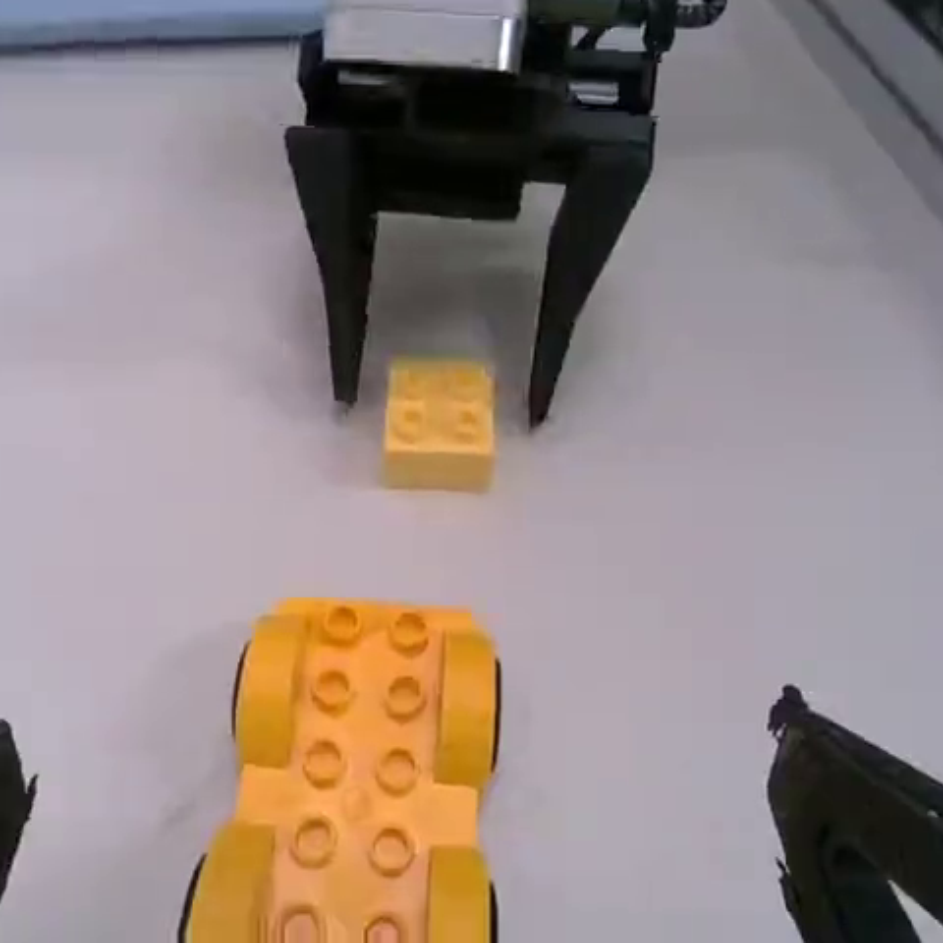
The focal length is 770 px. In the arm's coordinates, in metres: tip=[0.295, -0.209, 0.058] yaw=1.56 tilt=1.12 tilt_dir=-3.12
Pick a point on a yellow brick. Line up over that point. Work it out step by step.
Yellow brick: pixel (437, 423)
Spot straight below the gripper: (419, 871)
Error right in the picture ≈ 0.008 m
Error up in the picture ≈ 0.121 m
Picture right, in the arm's axes = (cos(yaw), sin(yaw)) = (cos(1.56), sin(1.56)) = (0.011, 1.000)
Picture up, in the arm's axes = (-sin(yaw), cos(yaw)) = (-1.000, 0.011)
Move = error right × picture right + error up × picture up = 0.008 × (0.011, 1.000) + 0.121 × (-1.000, 0.011) = (-0.121, 0.009) m
New position = tip + move = (0.295, -0.209) + (-0.121, 0.009) = (0.174, -0.200) m
Distance to move = √((-0.121)² + 0.009²) = 0.121 m
Lined up already (within 0.02 m)? 0.121 ≥ 0.02, so no
